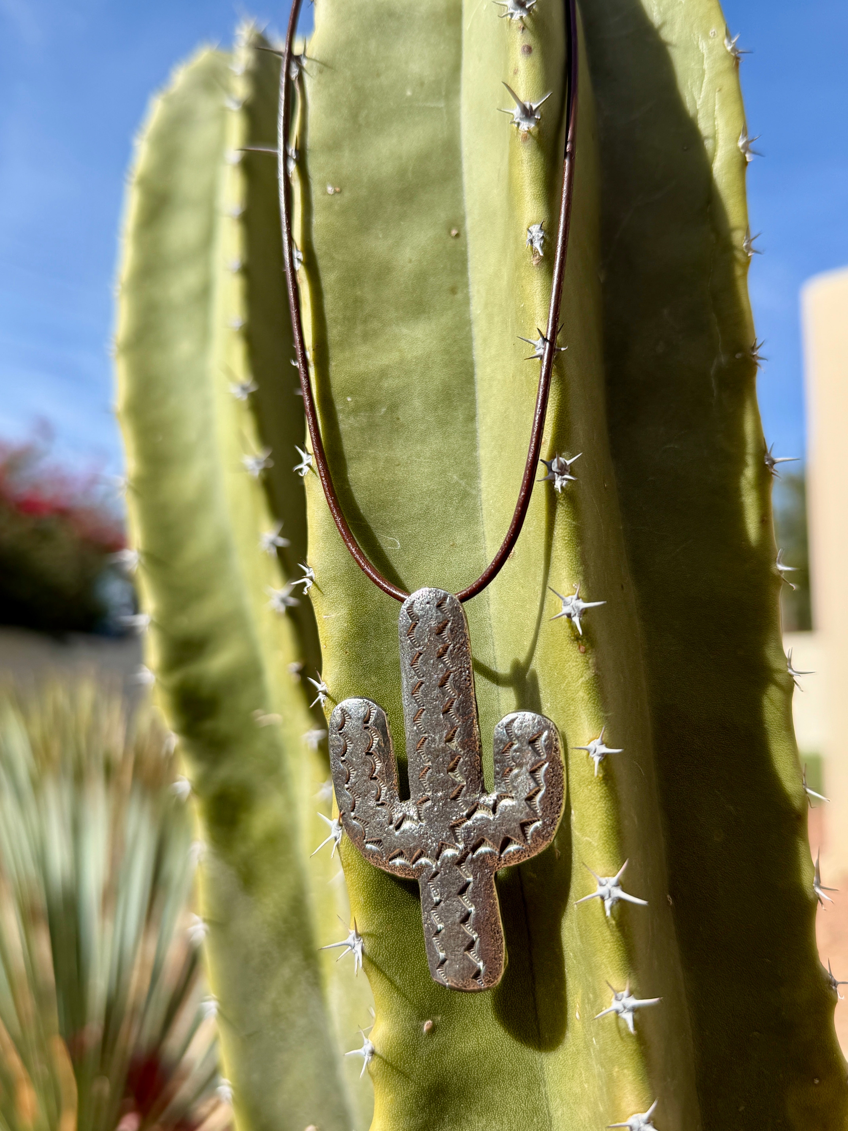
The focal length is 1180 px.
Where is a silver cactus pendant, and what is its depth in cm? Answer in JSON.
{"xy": [448, 793], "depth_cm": 16.7}
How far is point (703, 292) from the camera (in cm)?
18.6
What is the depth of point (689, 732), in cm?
18.0
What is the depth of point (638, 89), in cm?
19.5
